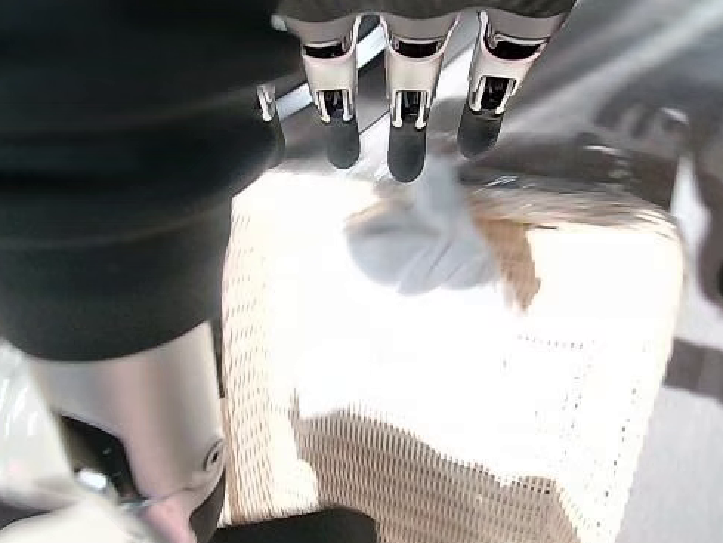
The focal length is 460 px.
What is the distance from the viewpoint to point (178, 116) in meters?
0.063

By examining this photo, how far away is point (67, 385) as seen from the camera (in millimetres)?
83

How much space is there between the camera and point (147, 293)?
0.078m

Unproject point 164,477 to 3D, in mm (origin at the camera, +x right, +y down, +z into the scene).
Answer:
(-46, 48, 108)

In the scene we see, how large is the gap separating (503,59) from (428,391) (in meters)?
0.306

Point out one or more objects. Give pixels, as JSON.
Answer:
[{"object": "small white cloth", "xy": [429, 234]}]

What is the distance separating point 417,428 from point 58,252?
1.205 ft

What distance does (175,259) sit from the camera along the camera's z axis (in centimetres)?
7.7

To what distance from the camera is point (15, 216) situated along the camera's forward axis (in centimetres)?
6.2

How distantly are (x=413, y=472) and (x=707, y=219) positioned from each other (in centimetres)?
37.9

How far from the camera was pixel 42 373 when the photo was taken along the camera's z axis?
8.3 centimetres

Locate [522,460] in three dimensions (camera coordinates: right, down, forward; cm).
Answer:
(12.8, 15.1, 37.3)

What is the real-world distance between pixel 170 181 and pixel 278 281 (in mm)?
338

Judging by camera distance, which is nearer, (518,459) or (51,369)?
(51,369)

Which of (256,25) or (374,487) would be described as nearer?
(256,25)

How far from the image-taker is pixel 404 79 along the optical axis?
0.479ft

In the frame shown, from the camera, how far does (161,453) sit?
0.339 feet
